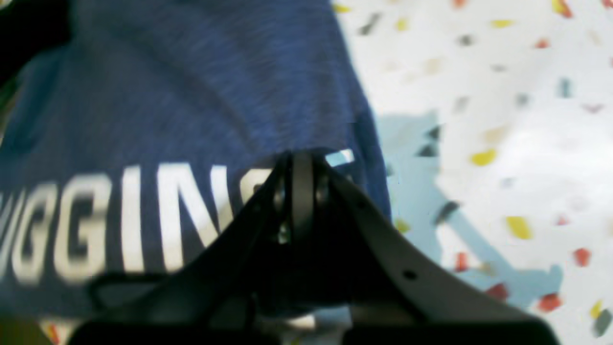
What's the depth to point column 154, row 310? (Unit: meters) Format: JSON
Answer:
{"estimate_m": 0.050}
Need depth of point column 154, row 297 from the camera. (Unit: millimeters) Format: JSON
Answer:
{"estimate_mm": 53}
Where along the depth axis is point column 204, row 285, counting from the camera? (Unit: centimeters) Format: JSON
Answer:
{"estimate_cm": 5.7}
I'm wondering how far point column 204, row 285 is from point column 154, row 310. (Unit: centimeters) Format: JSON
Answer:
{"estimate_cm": 1.0}
